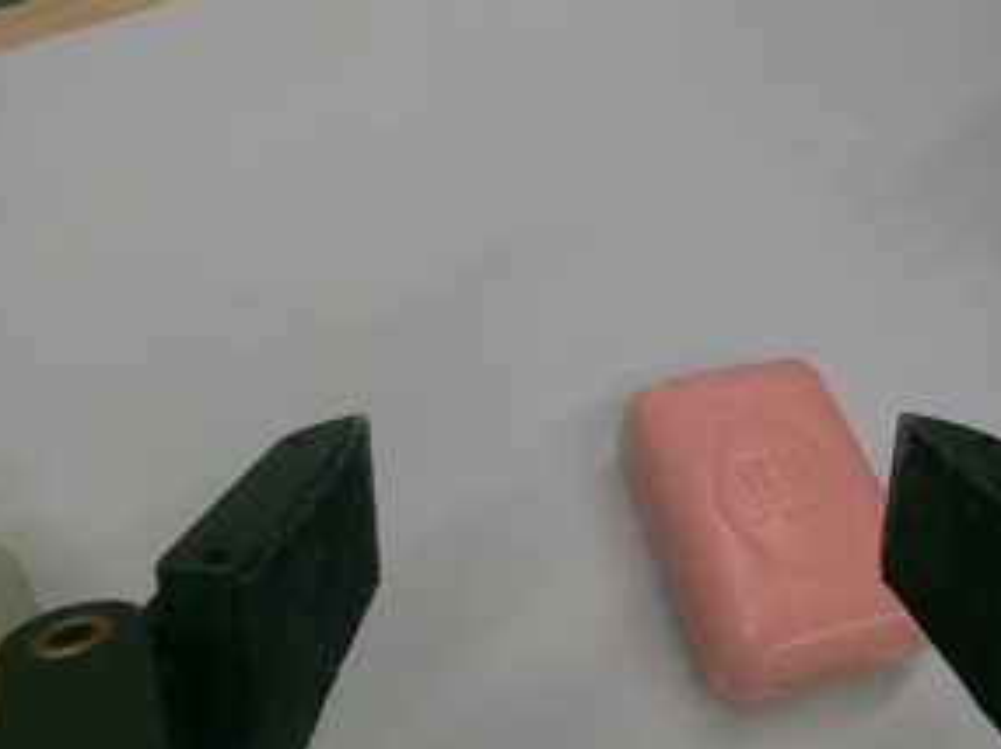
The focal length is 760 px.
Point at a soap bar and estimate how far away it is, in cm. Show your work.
Position in the image: (757, 484)
Edge pixels: (719, 372), (821, 680)
Span in the image = √((821 - 719)² + (680 - 372)²) = 324 px
True span ≈ 7.4 cm
Distance from the camera = focal length · true span / span in the image = 760 · 7.4 / 324 = 17.4 cm
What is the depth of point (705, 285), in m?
0.242
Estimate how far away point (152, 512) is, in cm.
18.8
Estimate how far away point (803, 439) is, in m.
0.178
